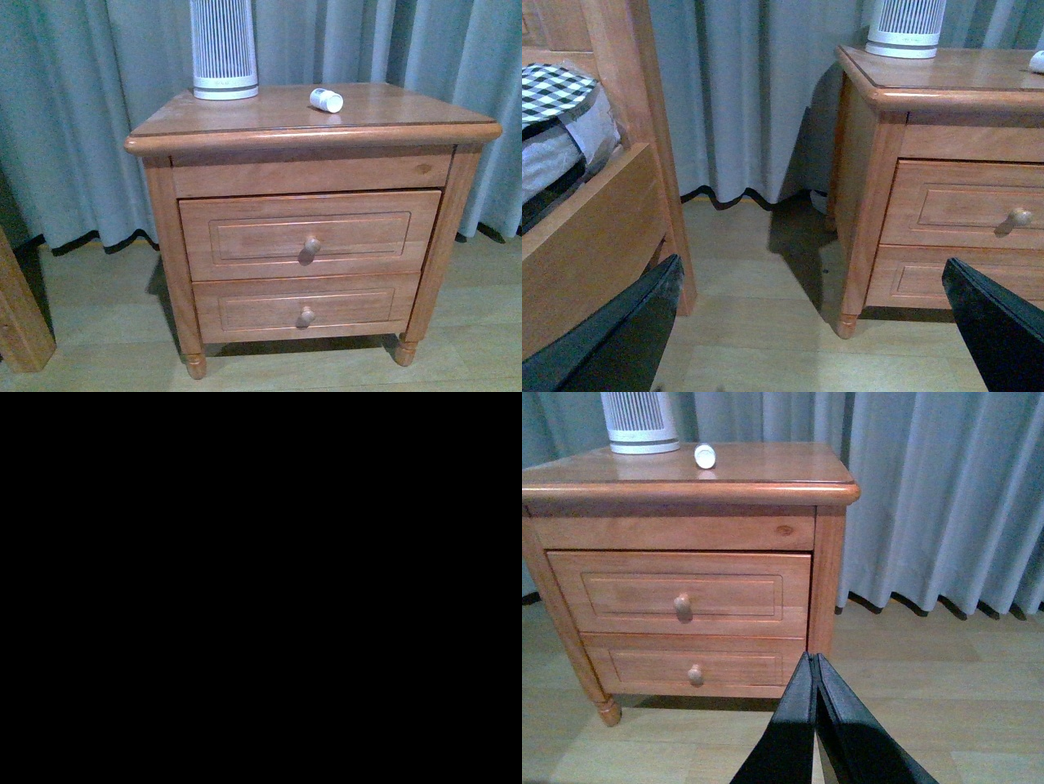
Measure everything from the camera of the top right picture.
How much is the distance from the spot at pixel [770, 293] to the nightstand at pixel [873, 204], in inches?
Close to 14.8 inches.
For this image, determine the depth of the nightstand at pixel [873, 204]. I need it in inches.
Roughly 18.2 inches.
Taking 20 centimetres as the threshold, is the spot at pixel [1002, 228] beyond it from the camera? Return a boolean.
true
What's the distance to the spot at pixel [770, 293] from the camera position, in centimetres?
Approximately 73.5 centimetres.
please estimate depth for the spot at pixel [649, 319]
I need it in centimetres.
Roughly 8.0 centimetres.
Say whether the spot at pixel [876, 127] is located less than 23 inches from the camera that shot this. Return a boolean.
true
